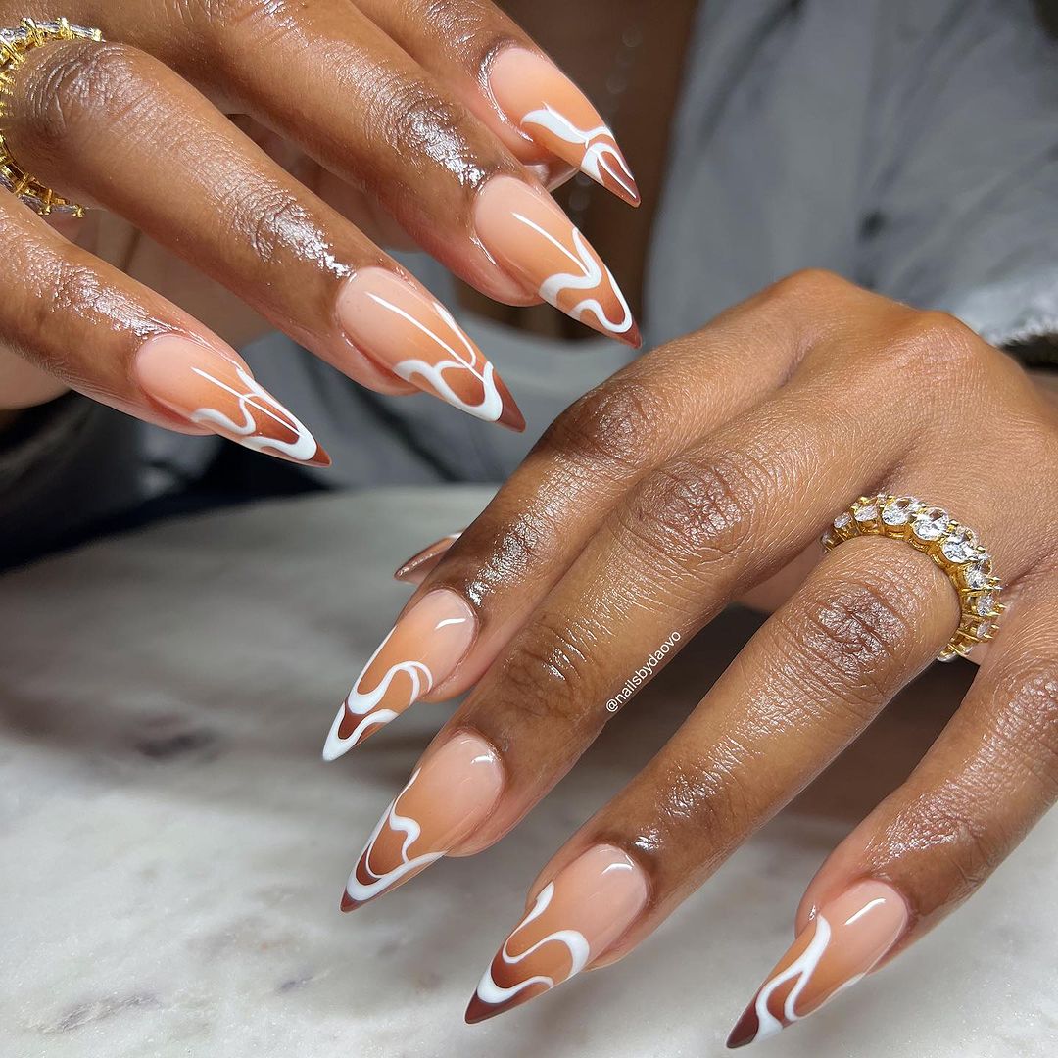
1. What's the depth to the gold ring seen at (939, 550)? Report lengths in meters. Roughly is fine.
0.18
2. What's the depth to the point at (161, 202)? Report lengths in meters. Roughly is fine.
0.17
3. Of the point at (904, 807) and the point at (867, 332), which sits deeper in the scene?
point at (867, 332)
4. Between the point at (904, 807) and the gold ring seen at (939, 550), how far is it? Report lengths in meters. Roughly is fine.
0.03
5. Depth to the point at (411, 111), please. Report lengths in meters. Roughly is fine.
0.18
